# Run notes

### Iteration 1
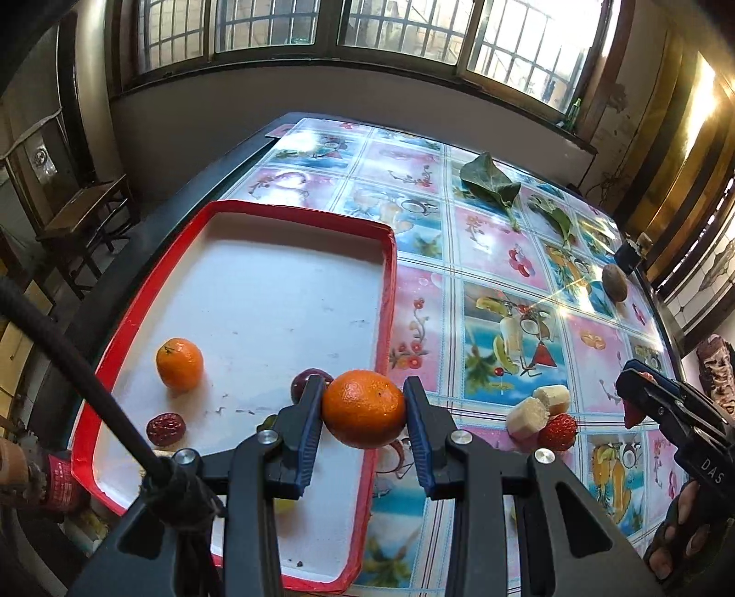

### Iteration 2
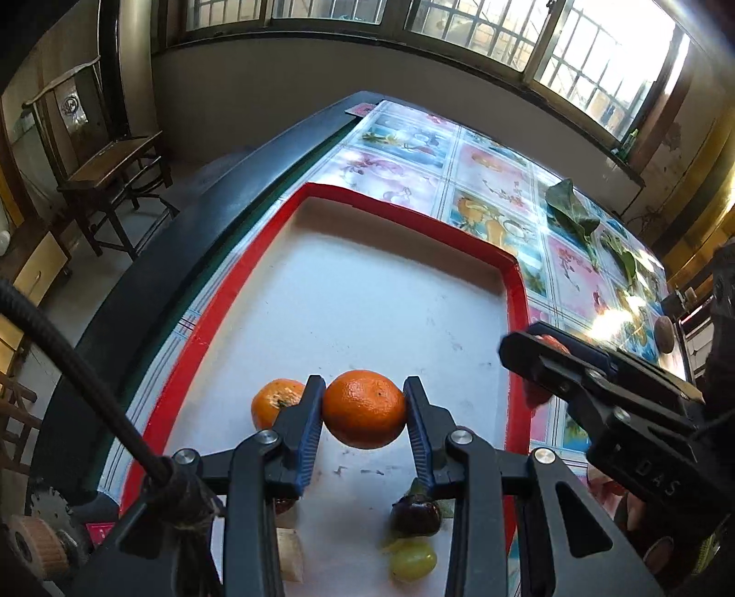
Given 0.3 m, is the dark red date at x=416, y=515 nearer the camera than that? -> Yes.
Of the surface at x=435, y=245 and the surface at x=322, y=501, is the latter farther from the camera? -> No.
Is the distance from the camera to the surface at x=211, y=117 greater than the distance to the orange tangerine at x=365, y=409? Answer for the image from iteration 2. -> Yes.
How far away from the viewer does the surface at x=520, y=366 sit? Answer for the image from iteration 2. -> 0.114 m.
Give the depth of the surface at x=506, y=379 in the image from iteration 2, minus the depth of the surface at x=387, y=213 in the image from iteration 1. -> -0.142 m.
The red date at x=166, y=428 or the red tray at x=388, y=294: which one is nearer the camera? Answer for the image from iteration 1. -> The red date.
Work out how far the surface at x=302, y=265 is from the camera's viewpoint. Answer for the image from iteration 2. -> 0.204 m.
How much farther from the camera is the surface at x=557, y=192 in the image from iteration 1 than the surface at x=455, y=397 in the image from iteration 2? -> 0.285 m.
